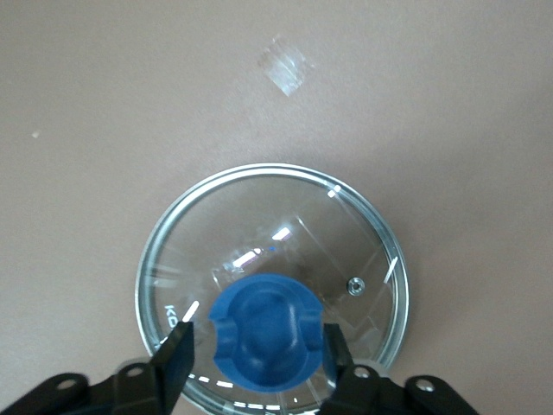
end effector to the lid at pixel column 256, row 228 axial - 1.9 in
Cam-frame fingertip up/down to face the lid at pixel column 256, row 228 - up
